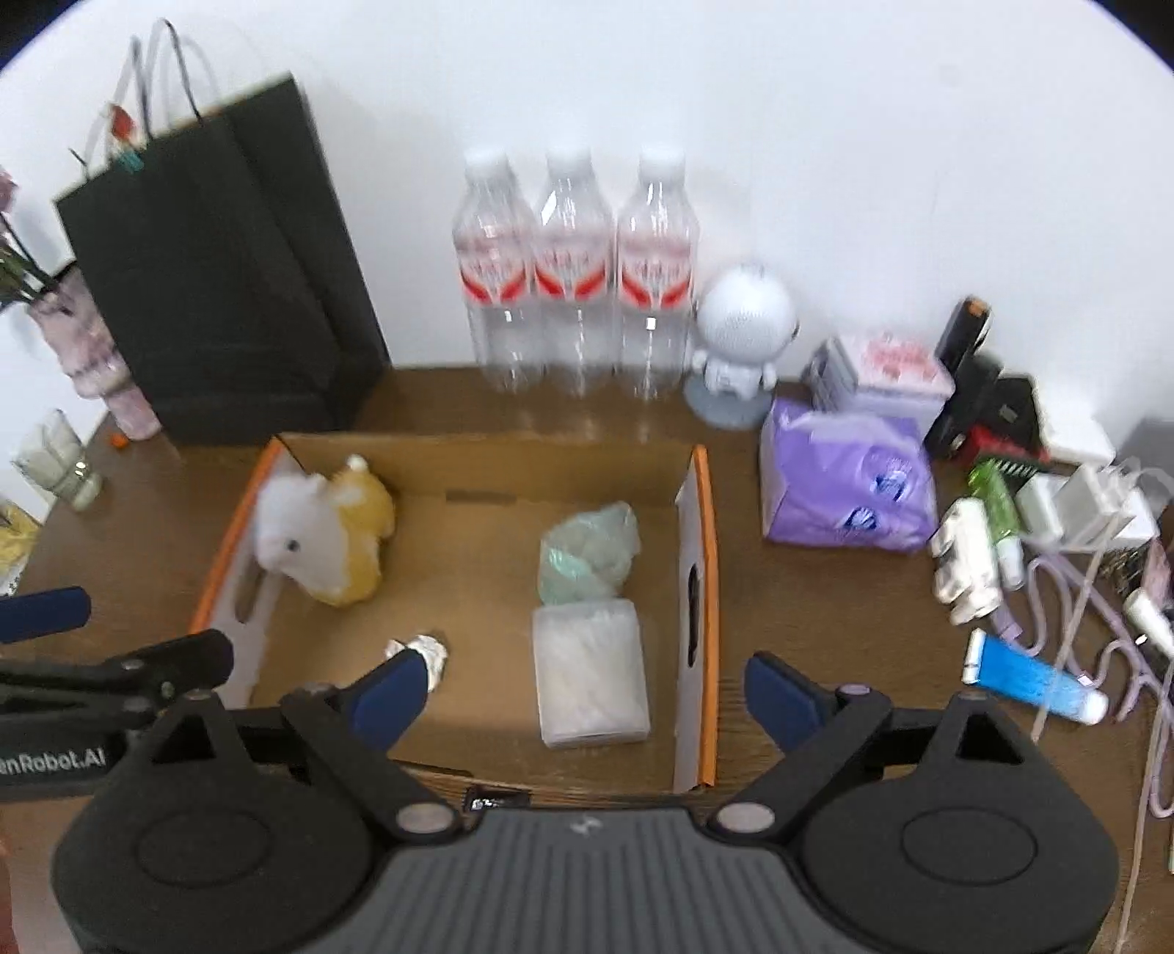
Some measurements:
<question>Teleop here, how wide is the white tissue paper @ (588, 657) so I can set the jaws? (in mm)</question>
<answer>About 63 mm</answer>
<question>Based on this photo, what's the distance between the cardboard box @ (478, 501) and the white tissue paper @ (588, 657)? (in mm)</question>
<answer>About 167 mm</answer>
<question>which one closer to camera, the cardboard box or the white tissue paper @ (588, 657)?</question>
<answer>The white tissue paper</answer>
